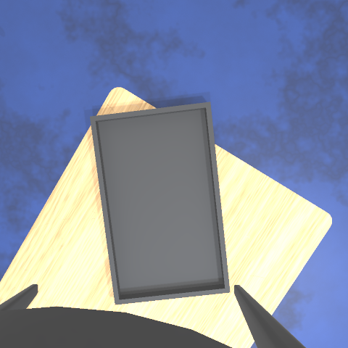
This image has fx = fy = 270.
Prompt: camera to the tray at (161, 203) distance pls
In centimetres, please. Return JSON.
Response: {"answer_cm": 34.2}

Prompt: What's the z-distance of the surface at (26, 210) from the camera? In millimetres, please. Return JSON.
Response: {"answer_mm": 340}

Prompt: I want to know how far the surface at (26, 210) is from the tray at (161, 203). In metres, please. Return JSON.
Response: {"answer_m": 0.173}

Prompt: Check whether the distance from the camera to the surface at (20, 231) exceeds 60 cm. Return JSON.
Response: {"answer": false}

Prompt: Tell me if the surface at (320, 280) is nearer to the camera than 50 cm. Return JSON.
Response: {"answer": true}

